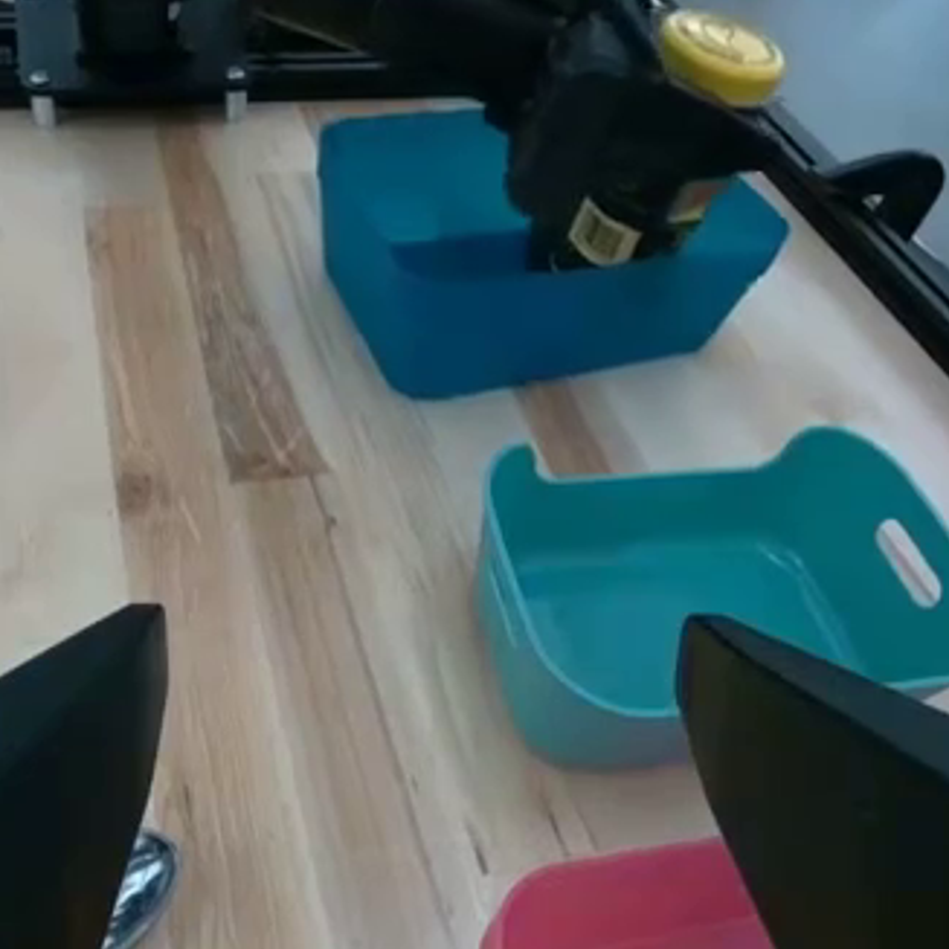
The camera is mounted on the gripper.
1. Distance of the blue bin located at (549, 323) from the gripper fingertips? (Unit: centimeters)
30.4 cm
